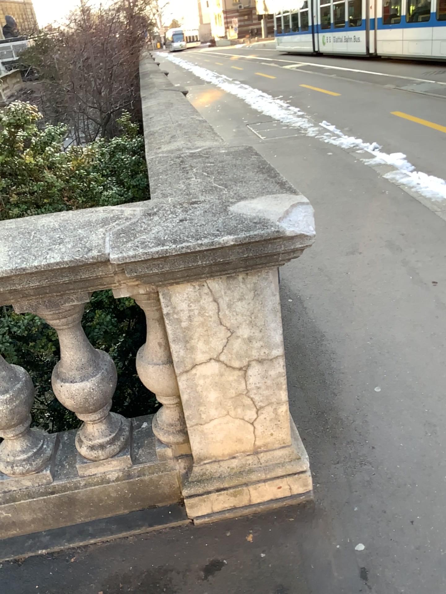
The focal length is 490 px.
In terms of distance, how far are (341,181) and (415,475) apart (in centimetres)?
366

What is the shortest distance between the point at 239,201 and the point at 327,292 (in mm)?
1824

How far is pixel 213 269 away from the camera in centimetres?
129

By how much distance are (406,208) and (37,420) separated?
128 inches

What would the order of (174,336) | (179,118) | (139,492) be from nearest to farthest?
(174,336) → (139,492) → (179,118)

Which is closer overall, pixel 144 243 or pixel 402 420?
pixel 144 243

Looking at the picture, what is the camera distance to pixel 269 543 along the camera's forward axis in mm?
1616

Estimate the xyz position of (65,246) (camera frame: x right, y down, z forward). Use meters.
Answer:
(-0.39, -0.11, 1.22)

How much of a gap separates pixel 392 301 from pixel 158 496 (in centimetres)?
177

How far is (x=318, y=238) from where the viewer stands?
3.76 m

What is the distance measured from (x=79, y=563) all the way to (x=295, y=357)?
52.0 inches

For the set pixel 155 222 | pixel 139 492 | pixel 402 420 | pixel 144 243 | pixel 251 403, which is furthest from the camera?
pixel 402 420

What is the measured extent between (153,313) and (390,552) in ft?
3.46

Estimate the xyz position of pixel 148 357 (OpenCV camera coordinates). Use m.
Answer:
(-0.24, 0.22, 1.58)

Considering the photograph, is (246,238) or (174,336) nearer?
(246,238)

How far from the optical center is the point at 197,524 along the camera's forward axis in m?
1.71

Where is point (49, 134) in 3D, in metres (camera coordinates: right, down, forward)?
(-1.07, -0.96, 3.02)

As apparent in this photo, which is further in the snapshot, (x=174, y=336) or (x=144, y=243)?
(x=174, y=336)

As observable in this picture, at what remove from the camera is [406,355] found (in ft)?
7.84

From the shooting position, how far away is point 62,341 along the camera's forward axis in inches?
58.1

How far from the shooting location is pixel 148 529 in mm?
1712

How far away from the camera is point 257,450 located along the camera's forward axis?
1.68 meters

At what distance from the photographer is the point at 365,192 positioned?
15.0ft
